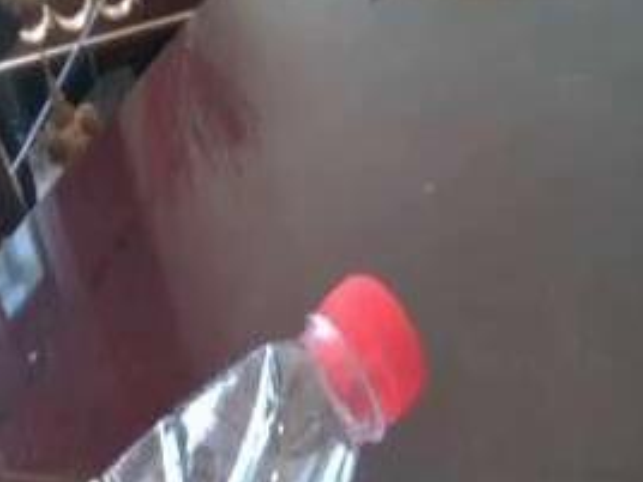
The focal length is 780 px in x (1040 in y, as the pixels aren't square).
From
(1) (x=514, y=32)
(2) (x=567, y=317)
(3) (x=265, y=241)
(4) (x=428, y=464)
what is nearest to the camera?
(4) (x=428, y=464)

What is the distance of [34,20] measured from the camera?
1.072 meters

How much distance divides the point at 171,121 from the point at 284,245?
19.0 cm

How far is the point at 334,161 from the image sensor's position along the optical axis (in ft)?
1.375

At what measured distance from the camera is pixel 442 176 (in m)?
0.378

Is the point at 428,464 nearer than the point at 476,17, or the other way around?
the point at 428,464

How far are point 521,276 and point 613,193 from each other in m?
0.050

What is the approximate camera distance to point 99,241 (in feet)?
1.397

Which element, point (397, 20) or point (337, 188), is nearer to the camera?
point (337, 188)

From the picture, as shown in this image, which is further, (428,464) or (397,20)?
(397,20)

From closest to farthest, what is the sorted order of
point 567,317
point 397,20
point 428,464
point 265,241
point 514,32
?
point 428,464 → point 567,317 → point 265,241 → point 514,32 → point 397,20

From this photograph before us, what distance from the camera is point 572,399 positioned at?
25.6cm

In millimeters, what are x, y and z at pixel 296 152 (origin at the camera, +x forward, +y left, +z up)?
(438, 15, 37)

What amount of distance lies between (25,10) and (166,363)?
83.7 centimetres

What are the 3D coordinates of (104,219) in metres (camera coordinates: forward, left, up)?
(0.445, 0.127, 0.010)

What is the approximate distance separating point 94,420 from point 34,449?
26 mm

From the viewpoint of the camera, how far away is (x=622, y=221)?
0.318 meters

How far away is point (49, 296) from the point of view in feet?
1.292

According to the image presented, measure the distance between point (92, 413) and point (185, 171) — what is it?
0.174 meters

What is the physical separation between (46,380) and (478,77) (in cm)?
25.4

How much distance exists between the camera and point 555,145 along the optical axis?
37.0cm

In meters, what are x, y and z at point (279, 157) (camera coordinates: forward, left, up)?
(0.441, 0.025, 0.035)

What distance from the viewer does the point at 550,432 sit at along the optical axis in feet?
0.813
